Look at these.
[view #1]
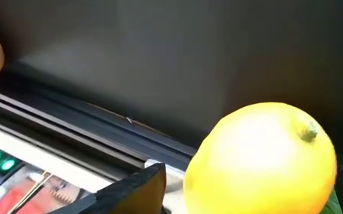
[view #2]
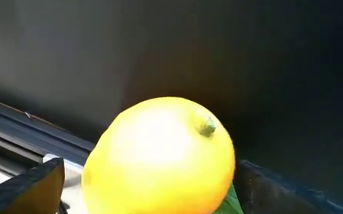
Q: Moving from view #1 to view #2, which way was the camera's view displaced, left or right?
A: right
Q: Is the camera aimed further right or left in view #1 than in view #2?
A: left
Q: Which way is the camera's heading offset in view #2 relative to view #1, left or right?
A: right
